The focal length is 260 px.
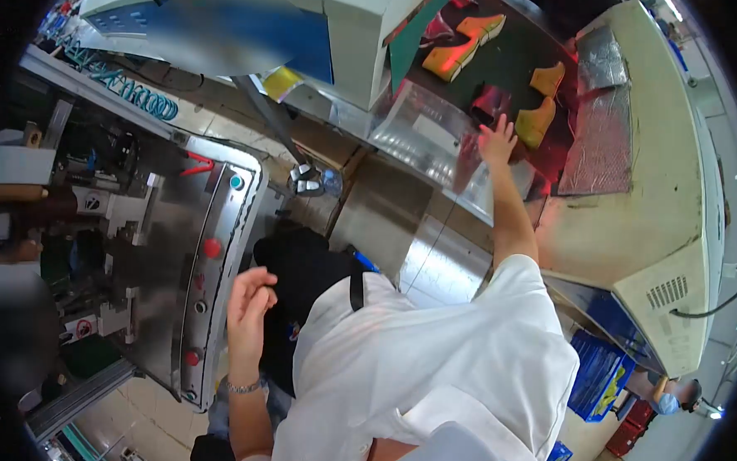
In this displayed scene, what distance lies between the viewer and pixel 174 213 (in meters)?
0.46

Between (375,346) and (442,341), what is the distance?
0.09 meters

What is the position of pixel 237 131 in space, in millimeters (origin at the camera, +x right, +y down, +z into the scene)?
(-792, -607, 1327)

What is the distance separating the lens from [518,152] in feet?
2.16

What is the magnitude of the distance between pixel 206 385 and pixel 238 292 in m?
0.42

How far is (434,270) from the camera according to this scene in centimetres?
146.0

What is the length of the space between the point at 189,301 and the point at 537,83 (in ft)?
4.19

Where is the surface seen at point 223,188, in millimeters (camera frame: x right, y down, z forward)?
(-309, -93, 480)

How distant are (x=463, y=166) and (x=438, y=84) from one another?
267 millimetres

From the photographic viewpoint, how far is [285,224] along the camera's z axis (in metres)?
1.11

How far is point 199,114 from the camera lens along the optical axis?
4.230 feet

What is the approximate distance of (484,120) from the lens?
2.027ft

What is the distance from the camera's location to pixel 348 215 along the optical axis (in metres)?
1.30

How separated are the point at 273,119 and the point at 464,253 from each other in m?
1.25

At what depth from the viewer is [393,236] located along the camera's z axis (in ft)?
4.63

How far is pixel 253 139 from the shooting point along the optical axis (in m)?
1.31

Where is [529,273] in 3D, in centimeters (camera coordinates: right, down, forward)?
(21.6, 5.5, 29.0)
